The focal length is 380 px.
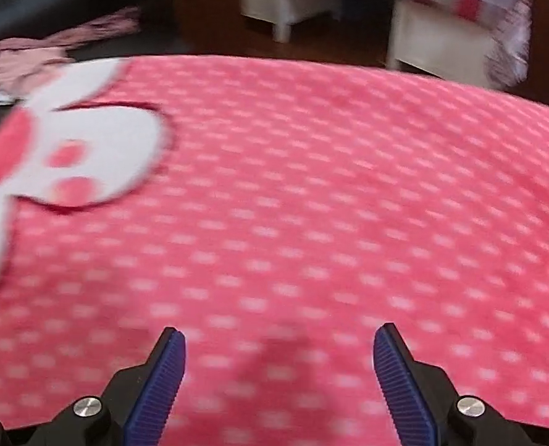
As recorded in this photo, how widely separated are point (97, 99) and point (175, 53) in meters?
0.49

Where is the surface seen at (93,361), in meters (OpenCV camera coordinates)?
(-0.083, 0.063, 0.152)

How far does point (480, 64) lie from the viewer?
1.01 meters

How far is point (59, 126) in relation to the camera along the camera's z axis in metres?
0.26

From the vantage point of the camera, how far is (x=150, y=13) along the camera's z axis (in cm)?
75.6

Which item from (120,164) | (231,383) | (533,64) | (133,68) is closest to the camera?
(231,383)

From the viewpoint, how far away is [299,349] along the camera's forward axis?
159 millimetres

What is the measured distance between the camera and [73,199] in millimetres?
217

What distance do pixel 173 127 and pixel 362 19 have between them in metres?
1.80

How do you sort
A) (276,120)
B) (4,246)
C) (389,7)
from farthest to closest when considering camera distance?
(389,7) > (276,120) > (4,246)

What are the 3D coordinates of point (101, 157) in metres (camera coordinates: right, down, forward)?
(-0.119, -0.045, 0.241)

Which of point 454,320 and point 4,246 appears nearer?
point 454,320

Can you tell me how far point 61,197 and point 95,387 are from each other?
12.9 centimetres

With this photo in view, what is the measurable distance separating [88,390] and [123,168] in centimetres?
14.2

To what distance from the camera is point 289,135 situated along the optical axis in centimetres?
25.1

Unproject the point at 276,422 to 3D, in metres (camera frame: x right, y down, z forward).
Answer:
(0.001, 0.079, 0.138)

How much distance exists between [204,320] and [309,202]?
0.09 metres

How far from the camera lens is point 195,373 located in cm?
15.1

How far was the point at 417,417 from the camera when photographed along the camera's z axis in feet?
0.25

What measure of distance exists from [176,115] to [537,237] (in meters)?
0.26

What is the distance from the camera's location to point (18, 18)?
75.0 cm

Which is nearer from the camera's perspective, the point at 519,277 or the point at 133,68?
the point at 519,277

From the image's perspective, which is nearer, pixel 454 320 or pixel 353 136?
pixel 454 320
